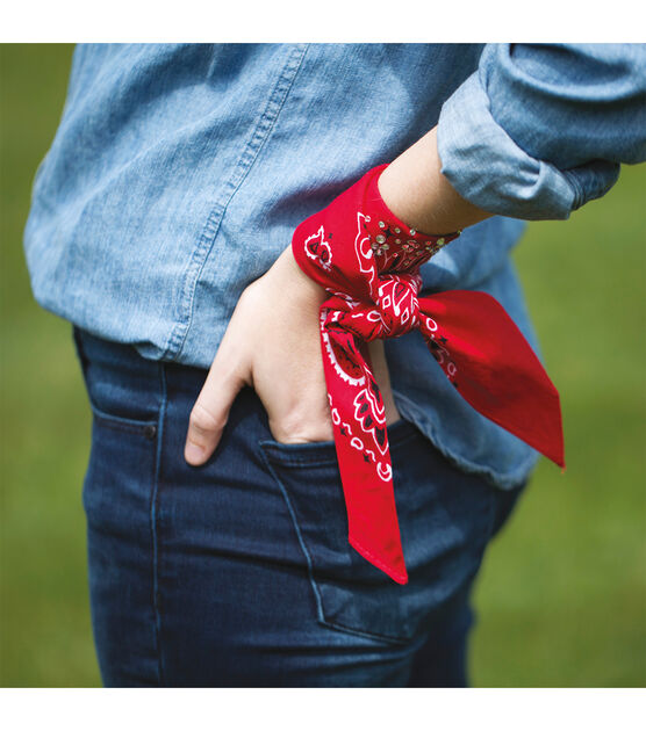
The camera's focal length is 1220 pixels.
Find the distance between the bandana knot located at (393, 311) and the blue jeans located at (262, 547).
About 0.186 meters.

the spot at (208, 508) further than 0.4 meters from cam
Answer yes or no.
Yes.

Camera-to-blue jeans range?
About 0.828 meters.

Compute the depth difference, the spot at (199, 532) minus the rolled shirt cuff located at (497, 163).
About 0.109 meters.

What is the distance between the camera and the bandana knot?
About 0.786 meters.

Tell me the distance from the camera to the spot at (467, 313).
About 0.838 meters.

